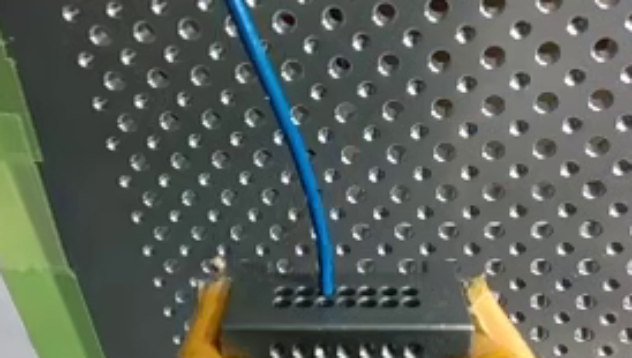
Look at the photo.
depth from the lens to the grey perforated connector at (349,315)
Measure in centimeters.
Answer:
12 cm or so.
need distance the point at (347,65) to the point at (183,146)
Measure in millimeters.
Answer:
Around 85 mm.
